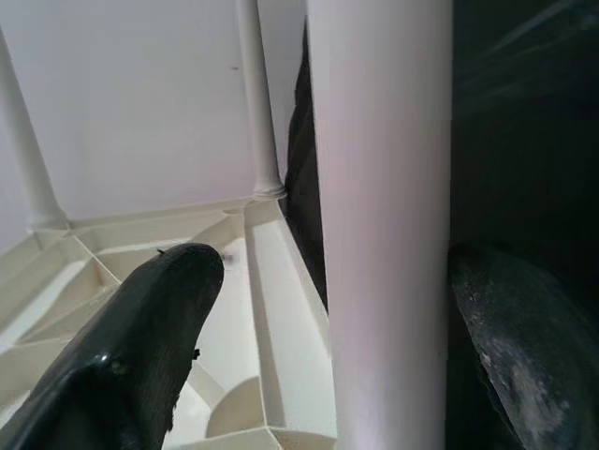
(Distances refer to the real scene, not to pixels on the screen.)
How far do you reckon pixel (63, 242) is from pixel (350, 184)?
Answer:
46.1 cm or so.
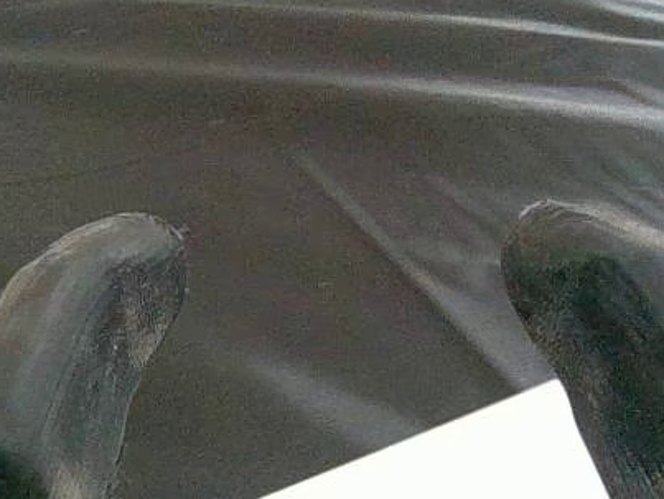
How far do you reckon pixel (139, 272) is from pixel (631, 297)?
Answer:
5.5 cm or so.
